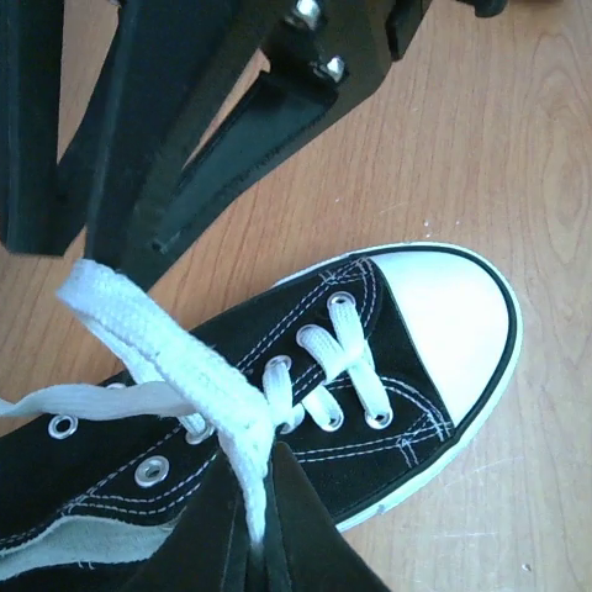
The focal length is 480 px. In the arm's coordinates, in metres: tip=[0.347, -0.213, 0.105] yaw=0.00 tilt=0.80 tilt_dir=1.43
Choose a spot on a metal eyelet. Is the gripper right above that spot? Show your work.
Metal eyelet: at (152, 471)
Going straight down, the gripper lands at: (256, 472)
Offset right in the image ≈ -0.023 m
Offset up in the image ≈ 0.001 m
Image right, in the arm's axes = (cos(yaw), sin(yaw)) = (cos(0.00), sin(0.00)) = (1.000, 0.000)
Image up, in the arm's axes = (-sin(yaw), cos(yaw)) = (0.000, 1.000)
Move = offset right × image right + offset up × image up = -0.023 × (1.000, 0.000) + 0.001 × (0.000, 1.000) = (-0.023, 0.001) m
New position = tip + move = (0.347, -0.213) + (-0.023, 0.001) = (0.324, -0.212) m
Distance to move = √((-0.023)² + 0.001²) = 0.023 m
Lined up (within 0.02 m)? 0.023 ≥ 0.02, so no
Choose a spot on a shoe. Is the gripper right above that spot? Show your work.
Shoe: at (379, 352)
Going straight down, the gripper lands at: (256, 472)
Offset right in the image ≈ 0.051 m
Offset up in the image ≈ 0.040 m
Image right, in the arm's axes = (cos(yaw), sin(yaw)) = (cos(0.00), sin(0.00)) = (1.000, 0.000)
Image up, in the arm's axes = (-sin(yaw), cos(yaw)) = (0.000, 1.000)
Move = offset right × image right + offset up × image up = 0.051 × (1.000, 0.000) + 0.040 × (0.000, 1.000) = (0.051, 0.040) m
New position = tip + move = (0.347, -0.213) + (0.051, 0.040) = (0.398, -0.173) m
Distance to move = √(0.051² + 0.040²) = 0.065 m
Lined up (within 0.02 m)? 0.065 ≥ 0.02, so no
